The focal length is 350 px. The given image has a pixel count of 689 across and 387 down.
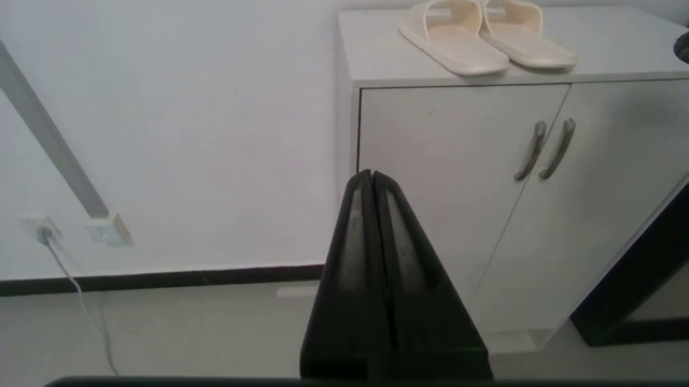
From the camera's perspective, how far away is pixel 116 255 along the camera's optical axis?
1009mm

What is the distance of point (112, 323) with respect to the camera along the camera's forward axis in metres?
1.032

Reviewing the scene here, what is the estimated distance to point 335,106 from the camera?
0.755 meters

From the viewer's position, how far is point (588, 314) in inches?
40.37

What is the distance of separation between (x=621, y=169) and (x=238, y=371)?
95.2cm

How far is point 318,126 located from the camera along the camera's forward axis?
2.604ft

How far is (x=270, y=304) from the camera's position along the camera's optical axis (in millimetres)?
1098

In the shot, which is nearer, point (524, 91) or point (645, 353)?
point (524, 91)

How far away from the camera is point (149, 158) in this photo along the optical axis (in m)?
0.809

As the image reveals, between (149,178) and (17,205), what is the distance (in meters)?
0.343

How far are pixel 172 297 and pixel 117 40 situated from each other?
0.761m

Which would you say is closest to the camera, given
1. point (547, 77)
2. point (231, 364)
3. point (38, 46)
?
point (547, 77)

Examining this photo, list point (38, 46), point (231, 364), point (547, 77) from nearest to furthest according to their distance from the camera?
point (547, 77) → point (38, 46) → point (231, 364)

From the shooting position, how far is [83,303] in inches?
41.79

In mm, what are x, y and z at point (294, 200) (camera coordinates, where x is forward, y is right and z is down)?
(932, -124, 8)

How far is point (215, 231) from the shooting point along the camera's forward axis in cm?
98.2

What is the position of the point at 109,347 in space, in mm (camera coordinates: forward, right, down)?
(985, -658, 428)

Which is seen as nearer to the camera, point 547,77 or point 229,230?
point 547,77

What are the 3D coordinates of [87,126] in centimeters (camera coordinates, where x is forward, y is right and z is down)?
(74.5, -54.3, -15.2)

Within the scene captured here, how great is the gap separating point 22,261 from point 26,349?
0.807 ft

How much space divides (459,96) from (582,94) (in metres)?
0.177

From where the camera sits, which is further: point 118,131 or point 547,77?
point 118,131

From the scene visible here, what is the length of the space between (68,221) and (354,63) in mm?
899
